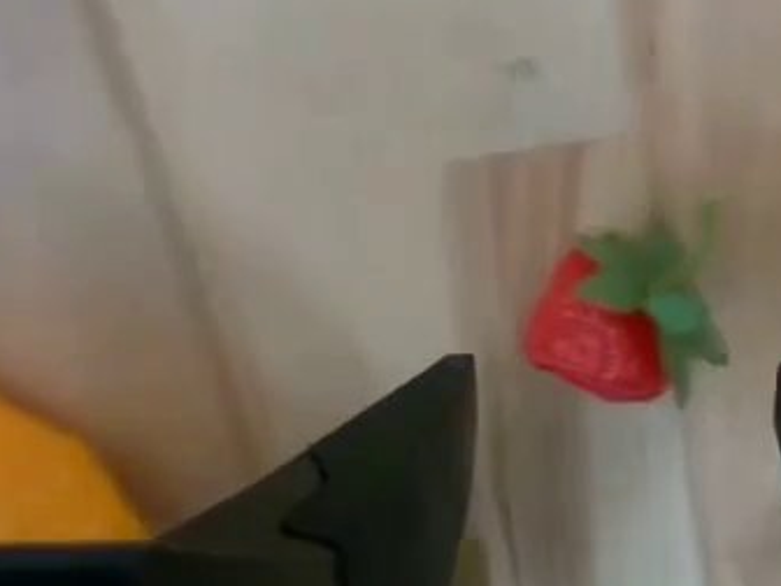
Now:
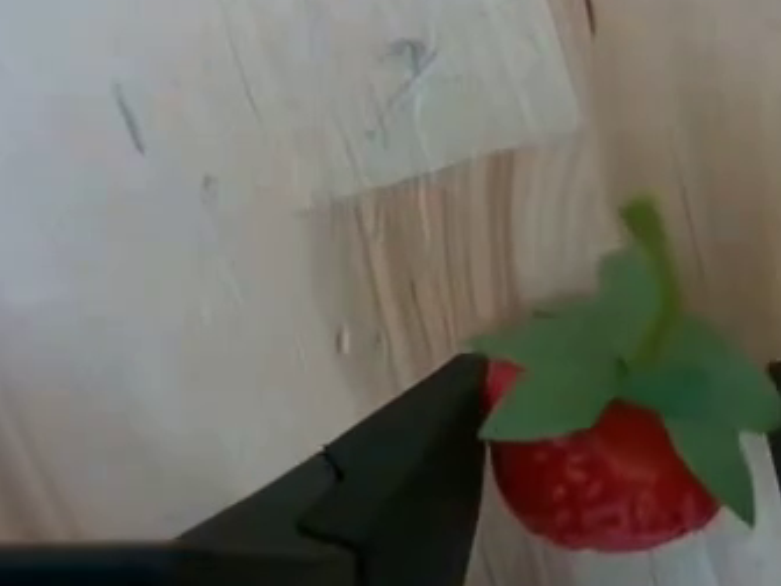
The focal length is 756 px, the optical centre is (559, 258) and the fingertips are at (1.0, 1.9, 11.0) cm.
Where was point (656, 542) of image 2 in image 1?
[631, 401]
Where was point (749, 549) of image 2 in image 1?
[705, 430]
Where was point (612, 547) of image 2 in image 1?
[607, 396]
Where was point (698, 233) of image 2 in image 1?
[700, 214]
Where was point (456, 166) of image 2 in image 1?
[545, 147]
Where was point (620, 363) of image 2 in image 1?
[644, 288]
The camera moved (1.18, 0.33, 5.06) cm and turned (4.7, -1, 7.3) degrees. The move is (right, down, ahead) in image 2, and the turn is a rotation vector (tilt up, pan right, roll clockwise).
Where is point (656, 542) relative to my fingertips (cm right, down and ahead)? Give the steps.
Same point in image 1: (631, 401)
Lens distortion: small
Corrected for the turn = (631, 401) rotated by (-4.7, 1, -7.3) degrees = (668, 455)
Shift in y = 455 - 542 = -87 px
Pixels from centre = 455 - 258 = 197 px
Depth = (focal length × move down - pixels from centre × move ahead) / shift = (756 × 0.33 - 197 × 5.06) / (-87) = (249.48 - 996.82) / (-87) = -747.34 / (-87) = 8.6 cm
Right of the camera = (x - centre x) × depth / focal length = (656 - 559) × 8.6 / 756 = 1.1 cm
Down from the camera = (y - centre y) × depth / focal length = (542 - 258) × 8.6 / 756 = 3.2 cm
Offset = (right, down, depth) - fingertips = (1.1, 3.2, 8.6) - (1.0, 1.9, 11.0) = (0.1, 1.3, -2.4) cm
Is that point where the fingertips would close? maybe
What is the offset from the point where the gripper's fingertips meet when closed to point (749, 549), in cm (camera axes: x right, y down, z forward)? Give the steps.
Same point in image 1: (705, 430)
Lens distortion: small
Corrected for the turn = (705, 430) rotated by (-4.7, 1, -7.3) degrees = (747, 476)
Shift in y = 476 - 549 = -73 px
Pixels from centre = 476 - 258 = 218 px
Depth = (focal length × move down - pixels from centre × move ahead) / shift = (756 × 0.33 - 218 × 5.06) / (-73) = (249.48 - 1103.08) / (-73) = -853.6 / (-73) = 11.7 cm
Right of the camera = (x - centre x) × depth / focal length = (749 - 559) × 11.7 / 756 = 2.9 cm
Down from the camera = (y - centre y) × depth / focal length = (549 - 258) × 11.7 / 756 = 4.5 cm
Offset = (right, down, depth) - fingertips = (2.9, 4.5, 11.7) - (1.0, 1.9, 11.0) = (1.9, 2.6, 0.7) cm
Is that point where the fingertips would close? no
